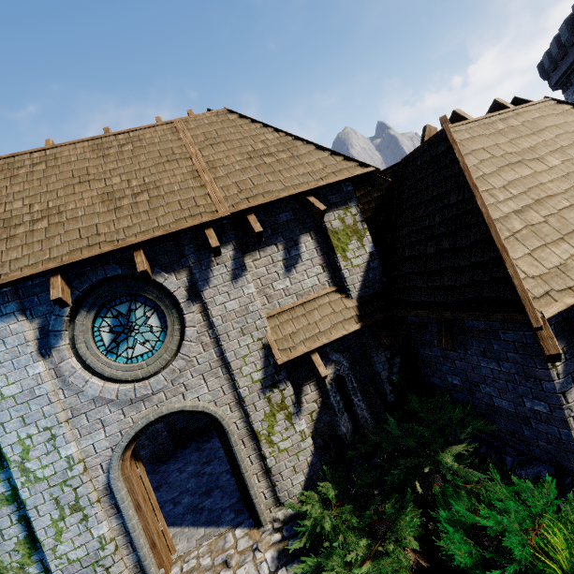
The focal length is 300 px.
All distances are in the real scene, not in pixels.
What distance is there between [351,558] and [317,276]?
4823 millimetres

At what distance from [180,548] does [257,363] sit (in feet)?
13.4

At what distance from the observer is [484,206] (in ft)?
15.1

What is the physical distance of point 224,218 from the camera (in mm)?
5654

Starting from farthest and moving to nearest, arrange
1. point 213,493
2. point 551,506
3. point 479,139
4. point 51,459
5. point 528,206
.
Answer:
1. point 213,493
2. point 479,139
3. point 51,459
4. point 528,206
5. point 551,506

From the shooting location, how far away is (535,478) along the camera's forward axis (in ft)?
15.8

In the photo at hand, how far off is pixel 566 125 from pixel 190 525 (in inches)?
456

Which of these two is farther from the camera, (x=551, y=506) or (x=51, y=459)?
(x=51, y=459)

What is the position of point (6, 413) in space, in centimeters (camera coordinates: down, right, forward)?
(208, -464, 492)

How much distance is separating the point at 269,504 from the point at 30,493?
4128 millimetres

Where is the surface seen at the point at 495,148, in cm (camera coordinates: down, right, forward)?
(-259, 388, 559)

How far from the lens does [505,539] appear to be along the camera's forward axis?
3646 mm

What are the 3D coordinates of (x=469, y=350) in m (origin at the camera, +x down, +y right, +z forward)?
(1.15, 3.30, 5.46)

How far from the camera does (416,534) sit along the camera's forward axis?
462 cm

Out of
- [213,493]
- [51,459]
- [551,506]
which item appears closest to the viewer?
[551,506]

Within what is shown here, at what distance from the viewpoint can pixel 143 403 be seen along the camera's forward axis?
5.53 metres

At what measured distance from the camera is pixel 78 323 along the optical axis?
5414 millimetres

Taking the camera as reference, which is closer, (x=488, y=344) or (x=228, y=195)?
(x=488, y=344)

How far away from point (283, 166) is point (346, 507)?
21.3ft

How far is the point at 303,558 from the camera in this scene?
4.59 metres

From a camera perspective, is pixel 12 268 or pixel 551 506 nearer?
pixel 551 506

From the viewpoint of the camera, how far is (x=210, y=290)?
230 inches

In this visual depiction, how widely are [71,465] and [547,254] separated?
26.6 ft
